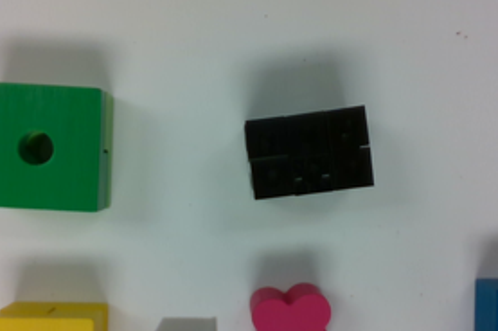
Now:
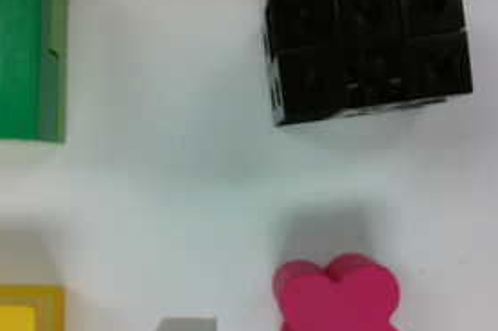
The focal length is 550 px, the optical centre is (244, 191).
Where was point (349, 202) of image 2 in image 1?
[302, 248]
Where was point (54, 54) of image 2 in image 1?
[106, 152]
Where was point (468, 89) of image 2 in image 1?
[370, 183]
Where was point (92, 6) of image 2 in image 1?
[130, 115]
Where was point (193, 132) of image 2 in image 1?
[196, 199]
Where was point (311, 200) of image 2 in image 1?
[277, 246]
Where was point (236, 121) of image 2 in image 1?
[226, 192]
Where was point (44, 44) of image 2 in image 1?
[101, 147]
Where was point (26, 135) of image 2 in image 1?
[89, 209]
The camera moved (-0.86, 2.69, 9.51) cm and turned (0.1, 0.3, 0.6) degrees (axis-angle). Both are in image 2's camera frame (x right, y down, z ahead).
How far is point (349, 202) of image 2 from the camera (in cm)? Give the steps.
In image 1: (302, 248)
Lens distortion: small
Without the rotation = (302, 248) rotated by (-0.1, -0.3, -0.6) degrees = (300, 248)
Parallax in x = 300 − 349 = -49 px
Pixels from centre = 300 − 244 = 56 px
Depth = (focal length × move right − pixels from centre × move ahead) ÷ parallax = (550 × (-0.86) − 56 × 9.51) ÷ (-49) = (-473 − 532.56) ÷ (-49) = -1005.56 ÷ (-49) = 20.5 cm
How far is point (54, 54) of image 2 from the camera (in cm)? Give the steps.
In image 1: (106, 152)
Lens distortion: small
Without the rotation = (106, 152) rotated by (-0.1, -0.3, -0.6) degrees = (103, 154)
Parallax in y = 154 − 54 = 100 px
Pixels from centre = 154 − 191 = -37 px
Depth = (focal length × move down − pixels from centre × move ahead) ÷ parallax = (550 × 2.69 − (-37) × 9.51) ÷ 100 = (1479.5 − (-351.87)) ÷ 100 = 1831.37 ÷ 100 = 18.3 cm
